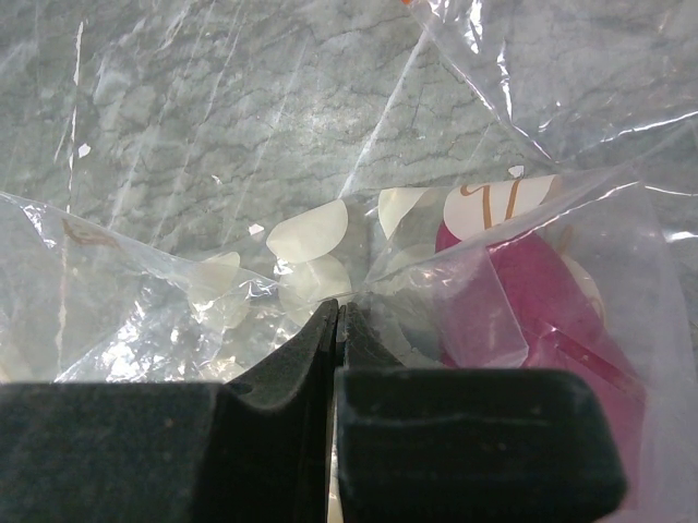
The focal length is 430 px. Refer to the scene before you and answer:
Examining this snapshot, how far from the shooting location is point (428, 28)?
14.2cm

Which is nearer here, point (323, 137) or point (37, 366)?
point (323, 137)

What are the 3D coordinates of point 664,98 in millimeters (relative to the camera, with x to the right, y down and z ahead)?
(84, -44, 116)

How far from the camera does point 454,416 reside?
3.2 cm

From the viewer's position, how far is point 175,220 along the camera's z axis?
0.186 meters

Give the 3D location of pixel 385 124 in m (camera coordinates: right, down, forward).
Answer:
(0.010, -0.046, 0.148)

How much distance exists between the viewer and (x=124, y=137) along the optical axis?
198 millimetres

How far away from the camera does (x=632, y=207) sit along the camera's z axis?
0.123m

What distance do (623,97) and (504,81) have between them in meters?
0.033

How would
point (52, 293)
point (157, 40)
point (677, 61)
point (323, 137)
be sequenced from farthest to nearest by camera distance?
point (52, 293)
point (157, 40)
point (323, 137)
point (677, 61)

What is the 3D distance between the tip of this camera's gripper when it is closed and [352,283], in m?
0.024

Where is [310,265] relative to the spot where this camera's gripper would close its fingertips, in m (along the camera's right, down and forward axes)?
(-0.016, -0.014, 0.025)

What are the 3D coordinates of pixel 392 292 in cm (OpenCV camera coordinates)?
(1.4, 1.4, 17.1)

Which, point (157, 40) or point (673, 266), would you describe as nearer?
point (673, 266)

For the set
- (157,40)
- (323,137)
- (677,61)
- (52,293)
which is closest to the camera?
(677,61)

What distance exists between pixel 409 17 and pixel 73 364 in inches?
9.24

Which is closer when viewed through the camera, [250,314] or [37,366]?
[250,314]

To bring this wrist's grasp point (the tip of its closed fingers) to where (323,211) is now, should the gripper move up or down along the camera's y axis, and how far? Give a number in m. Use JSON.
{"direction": "up", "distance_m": 0.034}

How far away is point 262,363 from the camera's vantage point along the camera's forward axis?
0.298 ft

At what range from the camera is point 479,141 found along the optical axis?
13.6cm

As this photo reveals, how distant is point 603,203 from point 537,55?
1.94 inches

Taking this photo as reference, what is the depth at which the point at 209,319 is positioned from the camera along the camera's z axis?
0.700ft

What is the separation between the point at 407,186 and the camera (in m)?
0.145

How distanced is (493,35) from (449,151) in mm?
38

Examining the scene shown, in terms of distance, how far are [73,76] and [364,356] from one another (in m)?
0.218

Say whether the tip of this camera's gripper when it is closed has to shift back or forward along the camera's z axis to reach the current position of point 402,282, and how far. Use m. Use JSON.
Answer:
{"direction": "forward", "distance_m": 0.019}

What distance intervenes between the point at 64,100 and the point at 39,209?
0.059 m
